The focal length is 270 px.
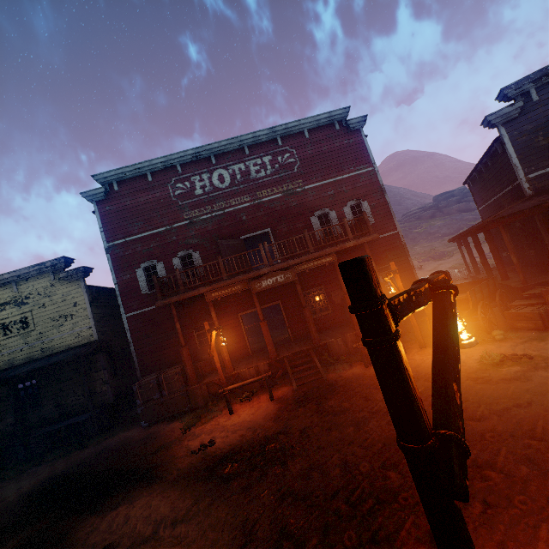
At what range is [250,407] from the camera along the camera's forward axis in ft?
32.4

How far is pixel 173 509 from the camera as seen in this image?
5496 millimetres

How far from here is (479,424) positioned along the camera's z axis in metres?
5.11

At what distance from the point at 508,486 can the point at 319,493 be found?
8.87 feet

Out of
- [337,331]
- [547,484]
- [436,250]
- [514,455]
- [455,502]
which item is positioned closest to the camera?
[455,502]

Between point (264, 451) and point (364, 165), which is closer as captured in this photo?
point (264, 451)

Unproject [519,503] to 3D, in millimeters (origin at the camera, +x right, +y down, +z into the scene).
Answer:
(3048, 2845, 3416)

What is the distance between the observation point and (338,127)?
1631 centimetres

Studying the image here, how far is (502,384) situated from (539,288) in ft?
20.4

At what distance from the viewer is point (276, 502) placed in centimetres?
477

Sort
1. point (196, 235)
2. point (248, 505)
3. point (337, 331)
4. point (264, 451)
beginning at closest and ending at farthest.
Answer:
point (248, 505) → point (264, 451) → point (337, 331) → point (196, 235)

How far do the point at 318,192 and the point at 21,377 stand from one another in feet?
54.8

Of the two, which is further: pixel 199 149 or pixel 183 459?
pixel 199 149

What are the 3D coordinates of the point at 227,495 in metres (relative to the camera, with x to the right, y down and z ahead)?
(-0.91, 4.31, 5.35)

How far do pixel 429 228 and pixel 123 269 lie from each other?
51.3 meters

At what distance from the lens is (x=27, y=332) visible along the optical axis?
14156 millimetres

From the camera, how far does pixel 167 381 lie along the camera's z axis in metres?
11.8

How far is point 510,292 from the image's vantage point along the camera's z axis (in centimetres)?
1177

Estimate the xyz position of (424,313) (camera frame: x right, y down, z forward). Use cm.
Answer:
(842, 220, 1544)

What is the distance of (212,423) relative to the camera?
941cm

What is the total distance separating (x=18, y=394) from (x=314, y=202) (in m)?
17.0

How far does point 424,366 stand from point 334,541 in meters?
6.17
